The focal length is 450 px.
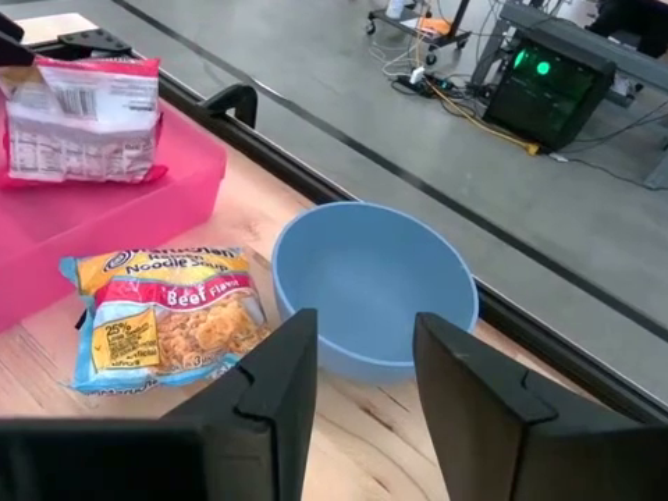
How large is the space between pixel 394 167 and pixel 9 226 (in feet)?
6.36

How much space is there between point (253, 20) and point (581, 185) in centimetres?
235.4

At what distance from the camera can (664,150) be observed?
9.769 feet

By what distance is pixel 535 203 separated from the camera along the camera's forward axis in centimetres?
224.2

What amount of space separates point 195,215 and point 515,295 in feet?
5.16

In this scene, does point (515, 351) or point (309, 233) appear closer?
point (309, 233)

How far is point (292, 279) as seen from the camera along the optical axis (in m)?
0.35

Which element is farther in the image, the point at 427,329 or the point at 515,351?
the point at 515,351

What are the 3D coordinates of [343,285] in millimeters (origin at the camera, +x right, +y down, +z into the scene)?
(7, 30, 386)

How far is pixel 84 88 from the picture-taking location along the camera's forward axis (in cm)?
34.6

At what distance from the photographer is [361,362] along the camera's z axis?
273mm

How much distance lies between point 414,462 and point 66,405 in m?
0.23

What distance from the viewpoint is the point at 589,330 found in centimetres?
168.3

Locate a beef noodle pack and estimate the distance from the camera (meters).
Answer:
(166, 313), 0.285 meters

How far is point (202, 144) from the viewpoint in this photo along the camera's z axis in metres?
0.40

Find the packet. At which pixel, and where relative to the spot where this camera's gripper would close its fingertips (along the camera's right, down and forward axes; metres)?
(78, 118), offset (-0.213, -0.124, 0.248)

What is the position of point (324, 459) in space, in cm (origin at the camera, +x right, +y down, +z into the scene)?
(-0.6, 13.7, 29.6)

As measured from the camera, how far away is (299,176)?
47.5 cm

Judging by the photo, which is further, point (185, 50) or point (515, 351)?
point (185, 50)
